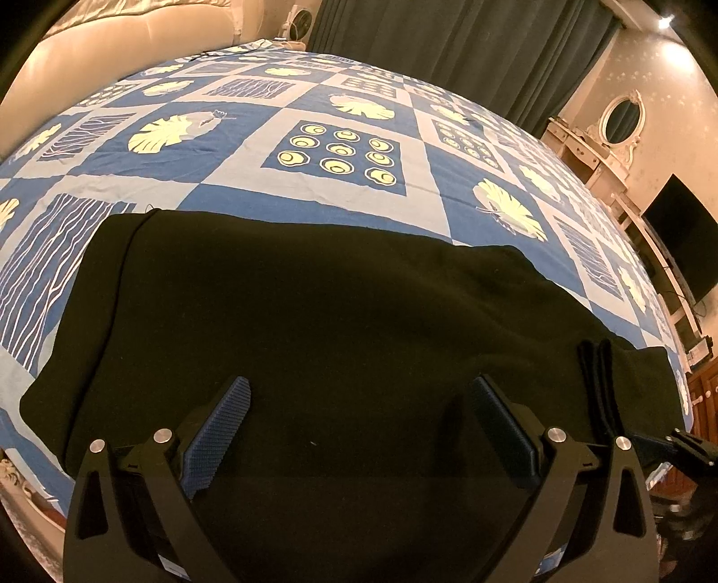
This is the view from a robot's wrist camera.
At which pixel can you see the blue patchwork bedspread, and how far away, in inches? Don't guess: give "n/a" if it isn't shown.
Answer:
(x=341, y=153), 10.8 inches
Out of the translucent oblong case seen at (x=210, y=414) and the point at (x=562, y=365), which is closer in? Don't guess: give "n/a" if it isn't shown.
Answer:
n/a
